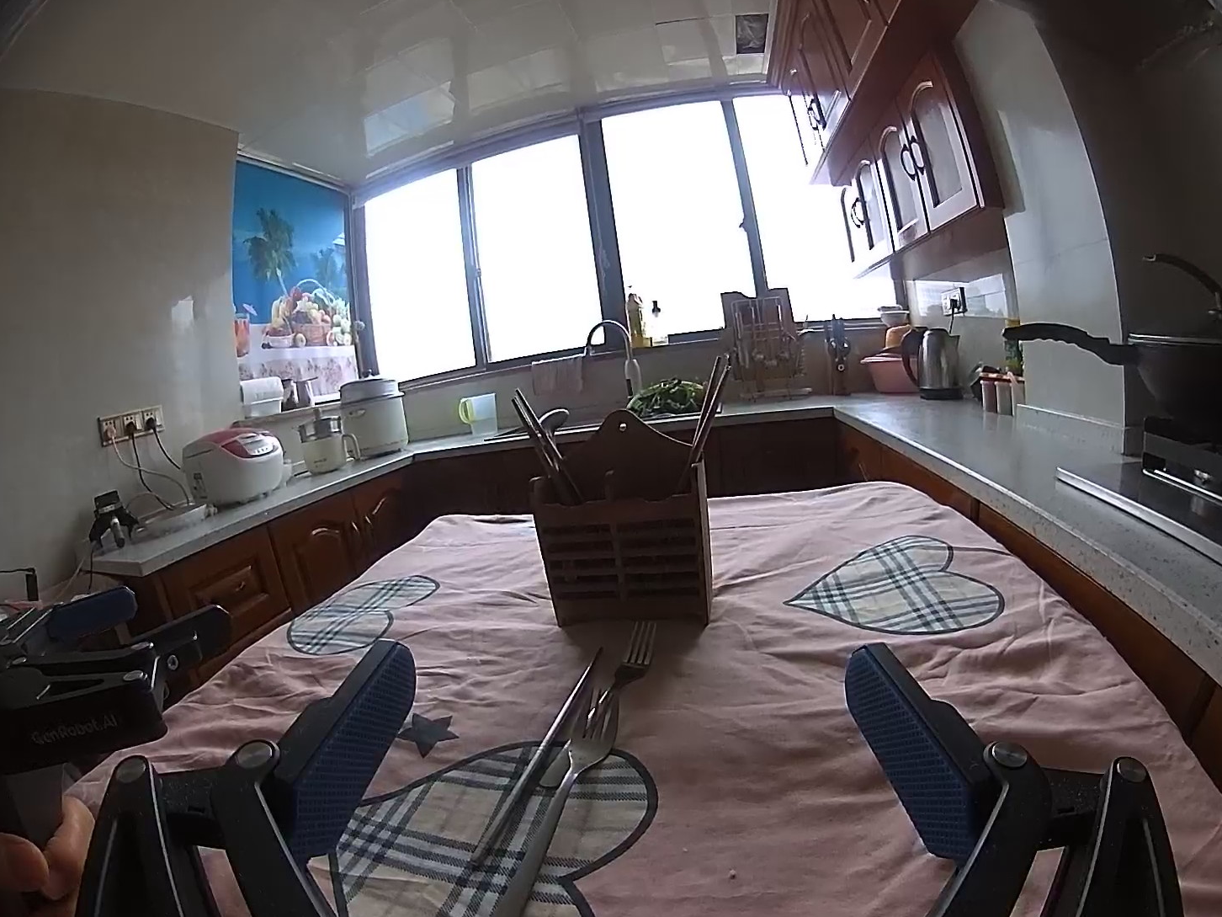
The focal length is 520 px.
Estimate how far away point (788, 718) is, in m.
0.284
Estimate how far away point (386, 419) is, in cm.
181.8
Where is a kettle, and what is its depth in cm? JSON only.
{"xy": [932, 347], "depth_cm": 135.5}
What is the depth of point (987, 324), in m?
1.244
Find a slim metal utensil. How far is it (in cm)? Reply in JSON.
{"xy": [529, 776], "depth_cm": 26.9}
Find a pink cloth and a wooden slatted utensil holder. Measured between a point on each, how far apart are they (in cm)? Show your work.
Pink cloth: pixel (777, 879), depth ≈ 17.7 cm
Wooden slatted utensil holder: pixel (618, 556), depth ≈ 43.9 cm
Difference across the image ≈ 14.0 cm
Depth difference = 43.9 - 17.7 = 26.2 cm
Straight-line distance = √(difference across the image² + depth difference²) = √(14.0² + 26.2²) = 29.7 cm
